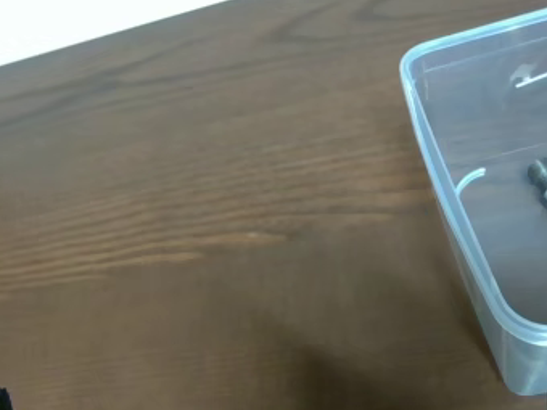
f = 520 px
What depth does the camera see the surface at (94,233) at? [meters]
0.422 meters.

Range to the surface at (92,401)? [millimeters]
327 millimeters.

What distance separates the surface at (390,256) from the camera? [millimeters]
331 millimeters.

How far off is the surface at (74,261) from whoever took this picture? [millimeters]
409 millimeters.

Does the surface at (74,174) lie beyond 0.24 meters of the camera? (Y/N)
Y.

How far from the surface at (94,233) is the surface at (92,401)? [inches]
5.6 inches.

